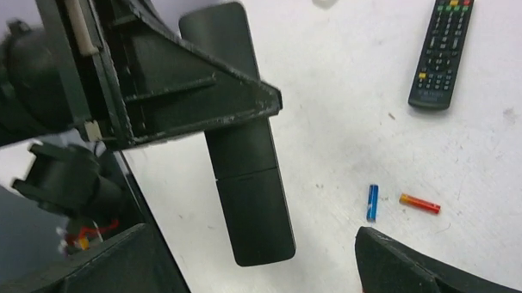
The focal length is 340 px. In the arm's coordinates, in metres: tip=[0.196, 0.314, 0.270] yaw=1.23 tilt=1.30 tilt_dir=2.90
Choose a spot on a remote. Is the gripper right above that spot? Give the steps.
Remote: pixel (444, 44)
Spot straight below the gripper: (287, 261)
Offset right in the picture ≈ 0.169 m
Offset up in the picture ≈ 0.299 m
Picture right, in the arm's axes = (cos(yaw), sin(yaw)) = (cos(1.23), sin(1.23)) = (0.334, 0.942)
Picture up, in the arm's axes = (-sin(yaw), cos(yaw)) = (-0.942, 0.334)
Move = offset right × picture right + offset up × picture up = 0.169 × (0.334, 0.942) + 0.299 × (-0.942, 0.334) = (-0.225, 0.259) m
Goal = tip + move = (0.196, 0.314) + (-0.225, 0.259) = (-0.029, 0.573) m
Distance to move = √((-0.225)² + 0.259²) = 0.343 m
Lined up (within 0.02 m)? 0.343 ≥ 0.02, so no
